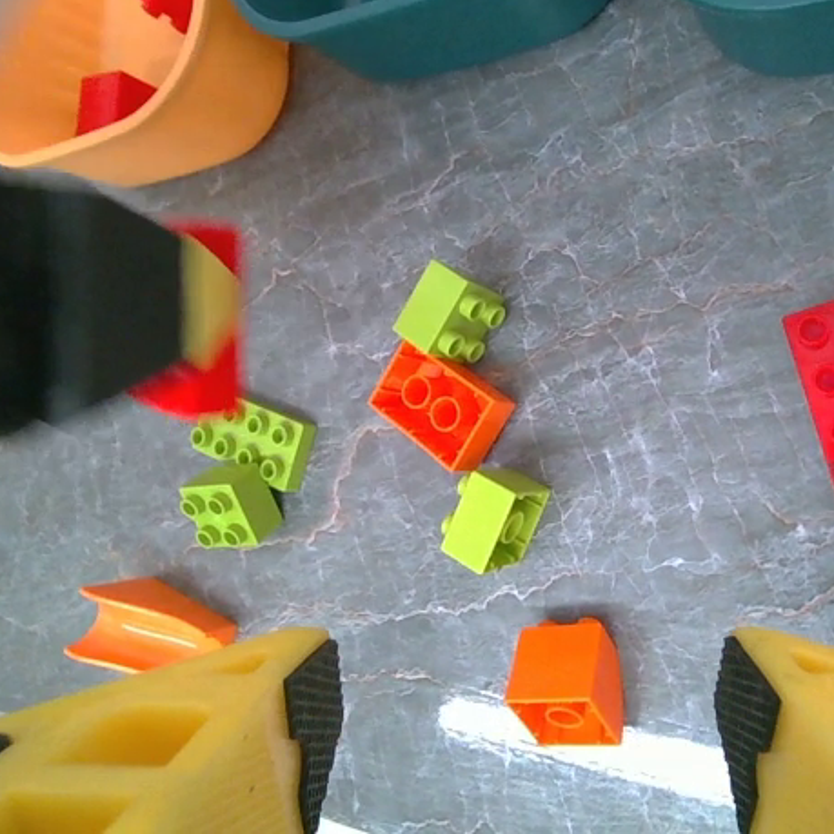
true width of the lone orange brick: 1.6 in
estimated depth of the lone orange brick: 9.2 in
